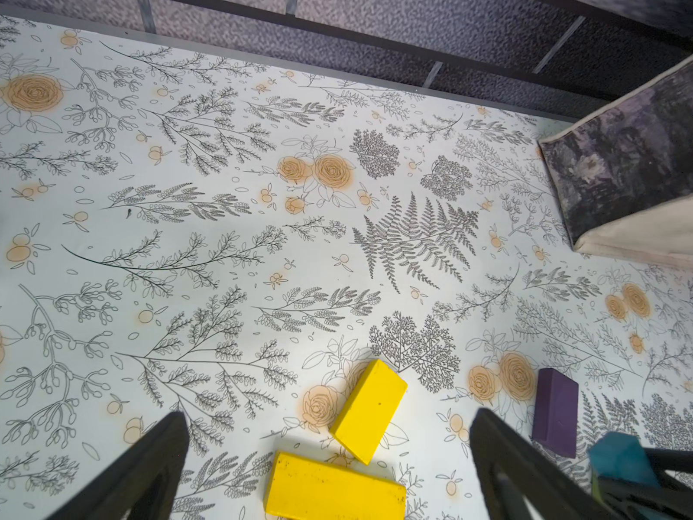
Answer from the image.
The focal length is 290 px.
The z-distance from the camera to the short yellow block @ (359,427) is 8.1 inches.
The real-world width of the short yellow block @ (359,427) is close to 1.3 inches.
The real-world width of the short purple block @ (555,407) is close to 1.4 inches.
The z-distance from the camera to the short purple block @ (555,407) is 9.9 inches.
